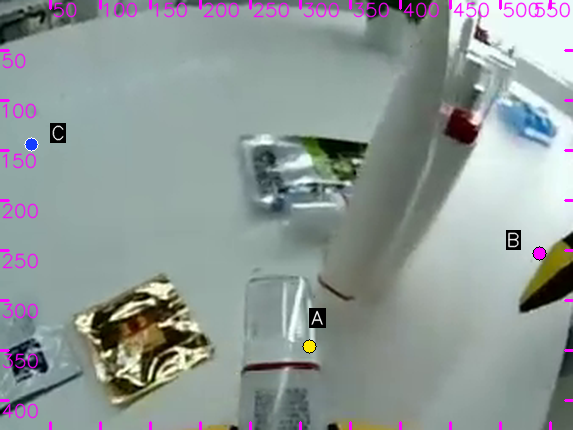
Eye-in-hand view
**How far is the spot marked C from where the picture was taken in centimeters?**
~29.7 cm.

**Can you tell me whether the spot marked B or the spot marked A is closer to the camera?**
The spot marked A.

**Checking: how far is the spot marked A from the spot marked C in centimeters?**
~34.6 cm.

